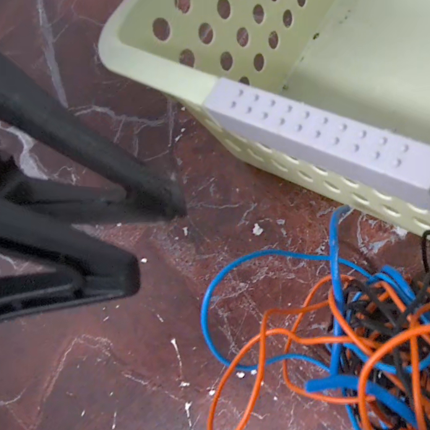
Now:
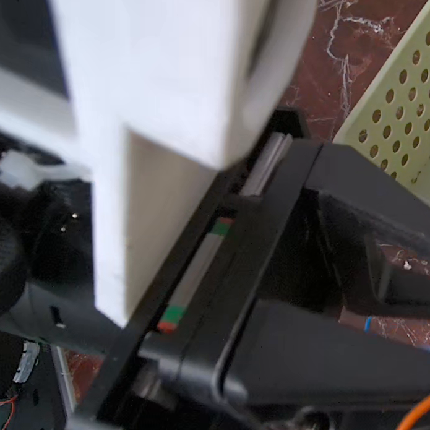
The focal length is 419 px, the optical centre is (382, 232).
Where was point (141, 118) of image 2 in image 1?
out of view
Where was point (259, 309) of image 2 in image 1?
moved
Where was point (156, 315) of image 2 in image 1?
moved
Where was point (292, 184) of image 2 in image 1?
moved
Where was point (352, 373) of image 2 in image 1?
moved
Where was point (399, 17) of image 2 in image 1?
out of view
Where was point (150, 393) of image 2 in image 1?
moved
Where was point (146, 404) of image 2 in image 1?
moved
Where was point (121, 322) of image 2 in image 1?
out of view
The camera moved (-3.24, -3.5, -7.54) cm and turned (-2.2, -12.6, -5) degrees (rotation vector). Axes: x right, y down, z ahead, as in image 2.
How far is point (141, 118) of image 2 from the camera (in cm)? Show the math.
In image 1: out of view, so can't triangulate
Estimated depth ≈ 5.4 cm
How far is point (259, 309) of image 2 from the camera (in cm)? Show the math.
In image 1: it moved, so can't triangulate
Estimated depth ≈ 9.5 cm
